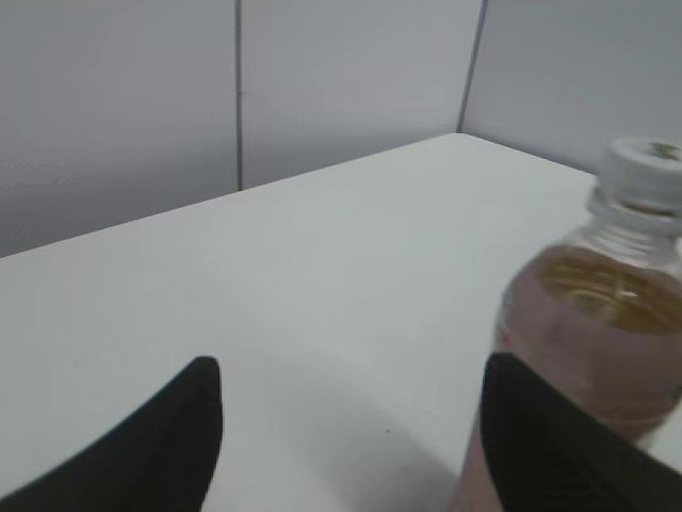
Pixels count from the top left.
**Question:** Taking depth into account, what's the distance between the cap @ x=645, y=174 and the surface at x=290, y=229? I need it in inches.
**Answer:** Approx. 16.6 inches

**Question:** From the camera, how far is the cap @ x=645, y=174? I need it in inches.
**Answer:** Approx. 5.7 inches

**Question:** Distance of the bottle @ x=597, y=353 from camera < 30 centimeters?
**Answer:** Yes

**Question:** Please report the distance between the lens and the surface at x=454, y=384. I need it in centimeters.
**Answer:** Approx. 36.3 centimeters

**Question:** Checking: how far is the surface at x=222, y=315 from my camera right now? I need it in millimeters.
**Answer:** Approx. 415 millimeters

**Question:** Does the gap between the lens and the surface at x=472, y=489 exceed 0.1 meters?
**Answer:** Yes

